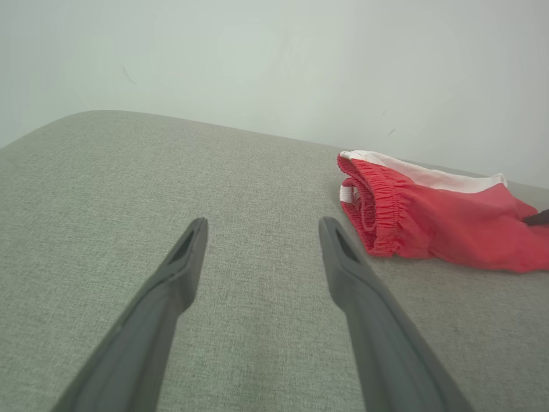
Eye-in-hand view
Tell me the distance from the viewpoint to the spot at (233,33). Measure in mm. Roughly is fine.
535
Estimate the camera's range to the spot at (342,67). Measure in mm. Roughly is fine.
564
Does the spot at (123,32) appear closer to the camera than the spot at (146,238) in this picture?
No
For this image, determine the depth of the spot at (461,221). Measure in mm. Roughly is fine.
239
